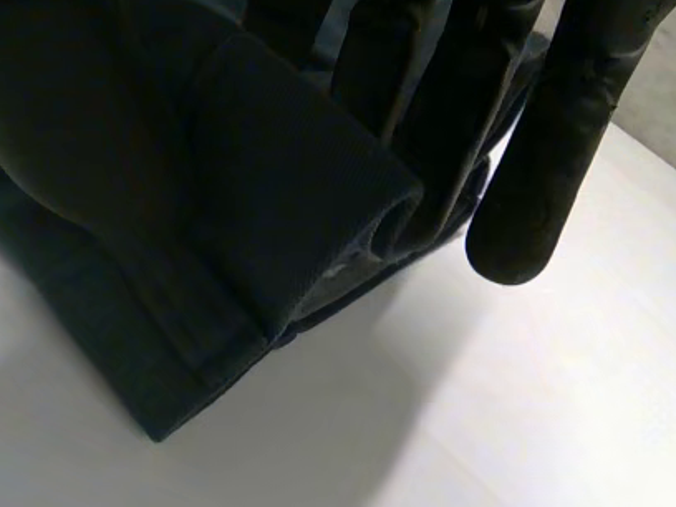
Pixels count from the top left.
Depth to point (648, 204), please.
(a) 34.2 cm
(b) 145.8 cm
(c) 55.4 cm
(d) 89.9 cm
(c) 55.4 cm
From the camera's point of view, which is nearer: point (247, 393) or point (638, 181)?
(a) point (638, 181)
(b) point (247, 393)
(b) point (247, 393)
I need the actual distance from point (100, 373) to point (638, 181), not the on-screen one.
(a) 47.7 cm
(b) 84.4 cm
(a) 47.7 cm
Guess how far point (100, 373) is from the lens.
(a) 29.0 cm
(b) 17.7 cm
(a) 29.0 cm
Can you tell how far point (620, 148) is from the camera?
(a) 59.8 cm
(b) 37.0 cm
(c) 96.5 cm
(a) 59.8 cm
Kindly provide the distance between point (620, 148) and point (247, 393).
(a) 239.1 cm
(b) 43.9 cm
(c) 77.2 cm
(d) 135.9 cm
(b) 43.9 cm
